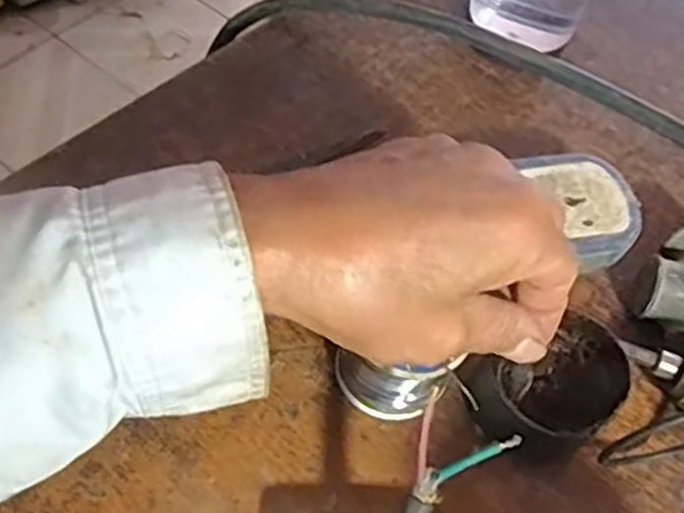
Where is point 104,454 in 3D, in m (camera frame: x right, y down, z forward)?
(-0.103, 0.085, 0.323)

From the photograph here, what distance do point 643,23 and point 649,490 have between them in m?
0.31

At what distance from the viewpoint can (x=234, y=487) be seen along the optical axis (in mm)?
324

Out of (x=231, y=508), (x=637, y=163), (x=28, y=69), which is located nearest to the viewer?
(x=231, y=508)

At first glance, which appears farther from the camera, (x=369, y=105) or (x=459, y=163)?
(x=369, y=105)

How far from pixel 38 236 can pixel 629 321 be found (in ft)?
0.93

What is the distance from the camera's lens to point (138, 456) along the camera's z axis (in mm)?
325

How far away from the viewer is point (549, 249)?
27.0 centimetres

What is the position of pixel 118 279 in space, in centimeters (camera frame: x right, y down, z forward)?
(-6.9, 0.7, 23.7)

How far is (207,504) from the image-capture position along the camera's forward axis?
31.9 cm

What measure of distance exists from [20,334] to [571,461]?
0.25 metres

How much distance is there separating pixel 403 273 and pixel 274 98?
0.23 metres

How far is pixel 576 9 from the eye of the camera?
0.47 metres

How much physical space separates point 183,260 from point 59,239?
4.1cm

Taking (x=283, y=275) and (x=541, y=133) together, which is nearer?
(x=283, y=275)

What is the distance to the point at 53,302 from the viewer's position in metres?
0.23

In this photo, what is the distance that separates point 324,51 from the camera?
475mm

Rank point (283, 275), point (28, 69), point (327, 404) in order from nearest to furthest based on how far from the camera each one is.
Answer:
point (283, 275) → point (327, 404) → point (28, 69)

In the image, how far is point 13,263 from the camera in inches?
9.26

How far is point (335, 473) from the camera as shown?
333 millimetres

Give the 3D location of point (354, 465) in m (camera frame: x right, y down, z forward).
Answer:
(0.005, 0.092, 0.335)

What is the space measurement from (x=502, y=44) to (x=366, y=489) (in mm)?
269
